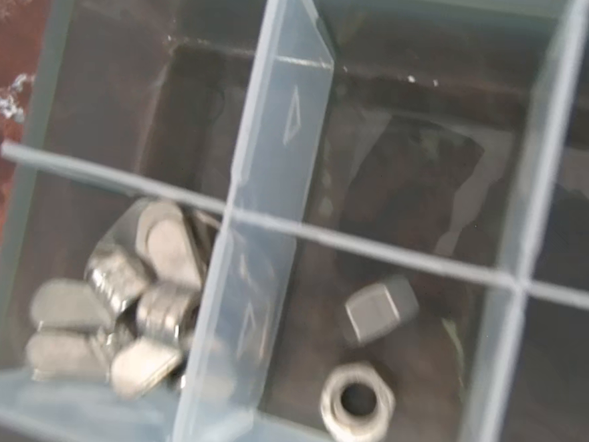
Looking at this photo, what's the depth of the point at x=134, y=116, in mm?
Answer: 190 mm
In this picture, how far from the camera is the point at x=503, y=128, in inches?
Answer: 6.0 in
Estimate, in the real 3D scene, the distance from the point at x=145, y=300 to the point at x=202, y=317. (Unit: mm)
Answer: 38 mm
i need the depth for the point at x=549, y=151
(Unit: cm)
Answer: 9.6 cm
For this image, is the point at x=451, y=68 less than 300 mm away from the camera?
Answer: Yes
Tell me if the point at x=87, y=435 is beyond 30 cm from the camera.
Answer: No
